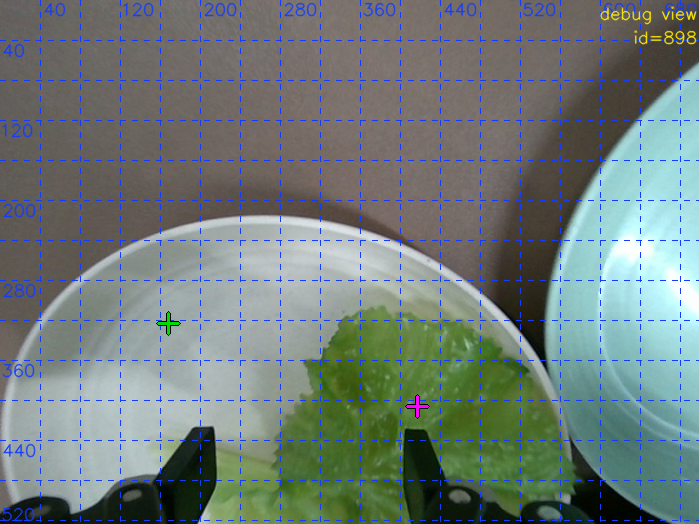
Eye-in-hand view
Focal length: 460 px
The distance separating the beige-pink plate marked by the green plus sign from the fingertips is 77mm.
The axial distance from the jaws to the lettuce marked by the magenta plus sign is 8mm.
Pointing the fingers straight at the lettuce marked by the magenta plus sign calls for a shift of 40mm right and 19mm up.
